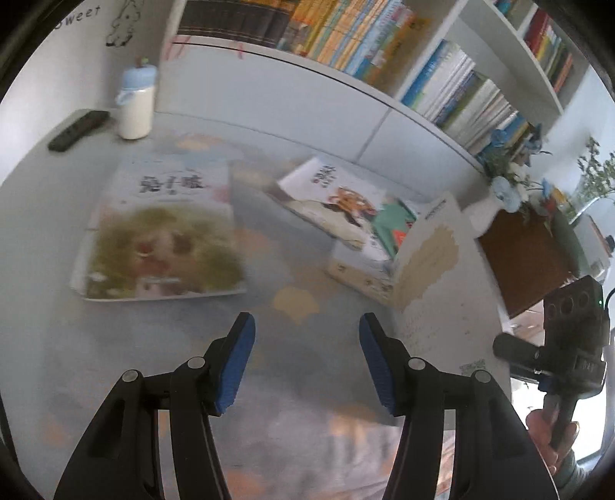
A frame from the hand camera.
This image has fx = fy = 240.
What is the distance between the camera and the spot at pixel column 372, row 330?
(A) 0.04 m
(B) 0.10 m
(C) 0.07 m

B

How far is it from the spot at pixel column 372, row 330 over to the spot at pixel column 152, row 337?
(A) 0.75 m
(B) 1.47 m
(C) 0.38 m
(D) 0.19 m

D

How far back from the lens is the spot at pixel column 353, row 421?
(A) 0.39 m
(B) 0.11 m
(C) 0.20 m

C

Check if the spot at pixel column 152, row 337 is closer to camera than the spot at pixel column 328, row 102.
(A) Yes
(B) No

A

